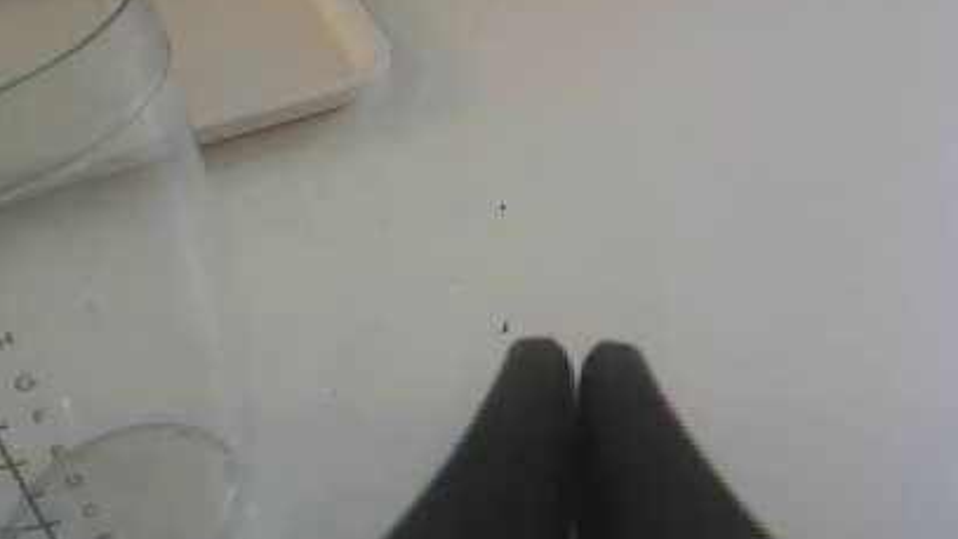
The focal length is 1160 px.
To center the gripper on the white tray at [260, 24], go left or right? left
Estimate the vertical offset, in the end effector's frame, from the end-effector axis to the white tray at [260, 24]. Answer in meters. 0.056 m down
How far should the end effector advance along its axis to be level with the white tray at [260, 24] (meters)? 0.406 m
